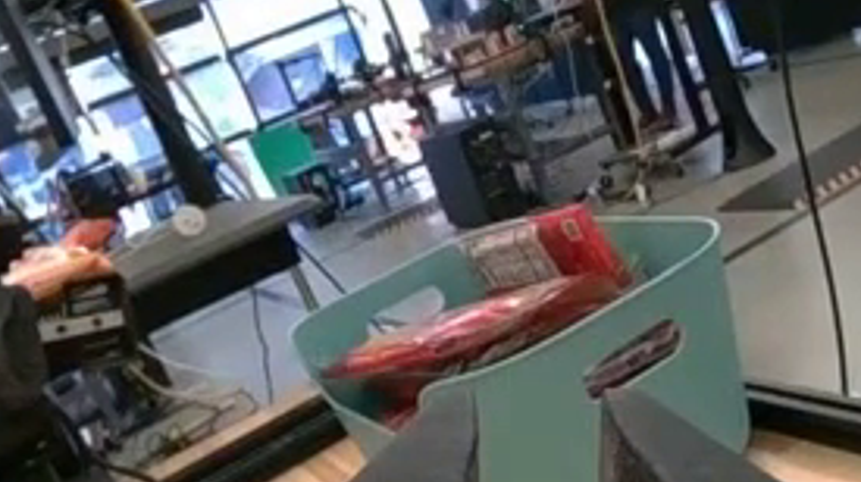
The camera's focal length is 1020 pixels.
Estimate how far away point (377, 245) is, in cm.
559.3
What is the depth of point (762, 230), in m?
3.616
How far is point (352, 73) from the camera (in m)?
5.655
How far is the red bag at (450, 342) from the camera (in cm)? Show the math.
Real size: about 14.1 cm
Endpoints: (367, 384), (583, 276)
Apparent size = sqrt((583 - 367)^2 + (384 - 276)^2) = 241 px
Distance from the camera = focal length * real size / apparent size = 1020 * 14.1 / 241 = 59.7 cm
